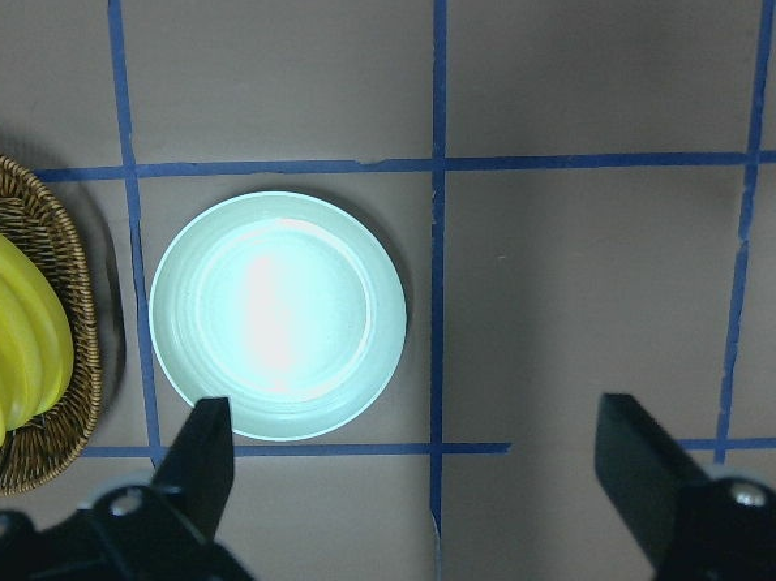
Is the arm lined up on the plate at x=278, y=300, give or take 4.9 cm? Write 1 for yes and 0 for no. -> 0
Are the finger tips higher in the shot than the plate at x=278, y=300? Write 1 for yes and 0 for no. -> 0
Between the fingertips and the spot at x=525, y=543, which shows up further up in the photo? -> The fingertips
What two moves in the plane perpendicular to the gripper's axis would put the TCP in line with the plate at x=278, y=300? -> Left: 9.1 cm, down: 5.5 cm
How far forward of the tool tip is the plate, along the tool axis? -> Approximately 31.6 cm
